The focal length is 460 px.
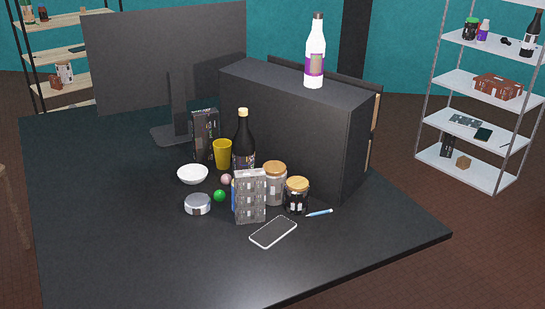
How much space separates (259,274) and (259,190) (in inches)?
9.90

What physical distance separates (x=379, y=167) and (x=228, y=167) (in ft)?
4.711

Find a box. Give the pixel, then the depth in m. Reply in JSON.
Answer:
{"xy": [249, 196], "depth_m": 1.392}

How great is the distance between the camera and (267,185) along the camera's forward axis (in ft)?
4.862

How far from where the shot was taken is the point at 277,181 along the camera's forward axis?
1.469m

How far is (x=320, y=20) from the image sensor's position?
138.0 centimetres

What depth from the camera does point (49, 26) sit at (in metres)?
2.593

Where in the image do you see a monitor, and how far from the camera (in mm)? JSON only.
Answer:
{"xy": [162, 59], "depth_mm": 1730}

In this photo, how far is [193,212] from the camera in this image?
1.466 meters

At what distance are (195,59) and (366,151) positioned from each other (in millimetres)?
744

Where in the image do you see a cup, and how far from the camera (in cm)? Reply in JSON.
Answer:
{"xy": [222, 153], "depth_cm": 165.4}

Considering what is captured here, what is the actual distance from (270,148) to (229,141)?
0.175m

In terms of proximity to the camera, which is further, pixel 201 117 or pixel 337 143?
pixel 201 117

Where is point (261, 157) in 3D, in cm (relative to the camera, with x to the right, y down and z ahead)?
(-4.0, 1.0, 164.2)

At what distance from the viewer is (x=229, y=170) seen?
1.701 meters

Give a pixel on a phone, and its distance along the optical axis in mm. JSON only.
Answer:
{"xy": [272, 232], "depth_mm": 1407}

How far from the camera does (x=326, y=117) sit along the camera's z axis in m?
1.399

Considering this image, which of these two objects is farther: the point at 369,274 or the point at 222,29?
the point at 369,274

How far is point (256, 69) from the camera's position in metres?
1.600

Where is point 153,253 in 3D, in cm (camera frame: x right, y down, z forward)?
(-34.2, 28.3, 132.9)

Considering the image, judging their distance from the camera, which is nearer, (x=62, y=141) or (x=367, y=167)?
(x=367, y=167)
